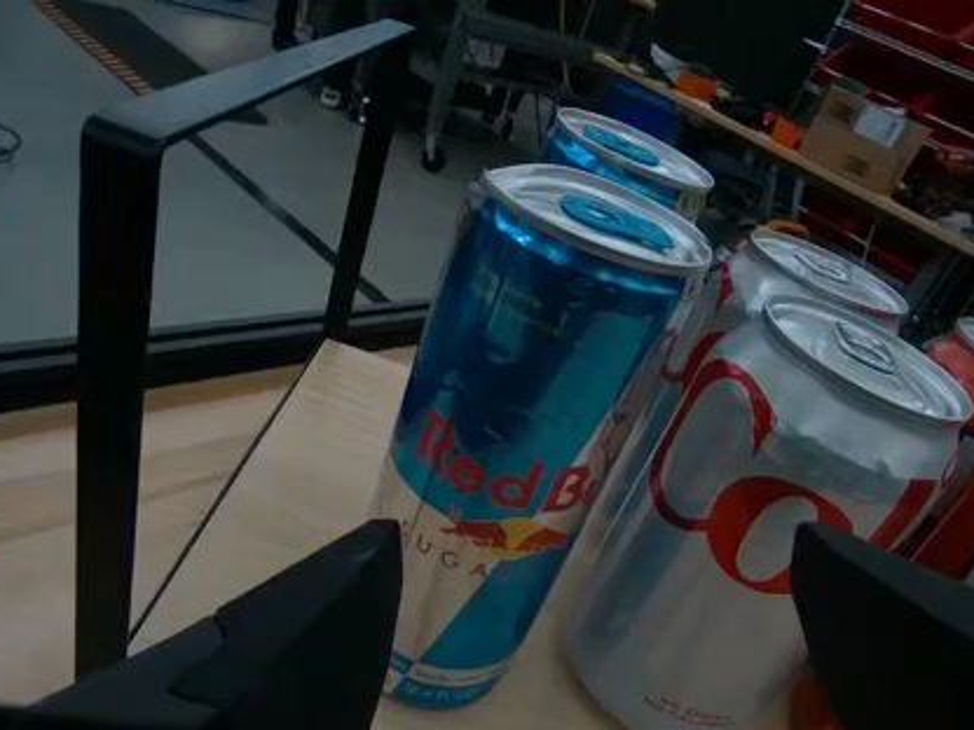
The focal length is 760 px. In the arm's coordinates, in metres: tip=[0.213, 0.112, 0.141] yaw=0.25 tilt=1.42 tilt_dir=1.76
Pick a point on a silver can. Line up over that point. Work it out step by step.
Silver can: at (776, 527)
Where the gripper would land: below the image
Error right in the image ≈ 0.055 m
Error up in the image ≈ 0.055 m
Image right, in the arm's axes = (cos(yaw), sin(yaw)) = (cos(0.25), sin(0.25)) = (0.969, 0.247)
Image up, in the arm's axes = (-sin(yaw), cos(yaw)) = (-0.247, 0.969)
Move = error right × image right + error up × image up = 0.055 × (0.969, 0.247) + 0.055 × (-0.247, 0.969) = (0.040, 0.067) m
Goal = tip + move = (0.213, 0.112) + (0.040, 0.067) = (0.253, 0.179) m
Distance to move = √(0.040² + 0.067²) = 0.078 m
Lined up to begin with (within 0.02 m)? 0.078 ≥ 0.02, so no
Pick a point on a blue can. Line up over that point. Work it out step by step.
Blue can: at (530, 445)
Where the gripper would land: below the image
Error right in the image ≈ -0.005 m
Error up in the image ≈ 0.052 m
Image right, in the arm's axes = (cos(yaw), sin(yaw)) = (cos(0.25), sin(0.25)) = (0.969, 0.247)
Image up, in the arm's axes = (-sin(yaw), cos(yaw)) = (-0.247, 0.969)
Move = error right × image right + error up × image up = -0.005 × (0.969, 0.247) + 0.052 × (-0.247, 0.969) = (-0.018, 0.049) m
Goal = tip + move = (0.213, 0.112) + (-0.018, 0.049) = (0.195, 0.161) m
Distance to move = √((-0.018)² + 0.049²) = 0.052 m
Lined up to begin with (within 0.02 m)? 0.052 ≥ 0.02, so no
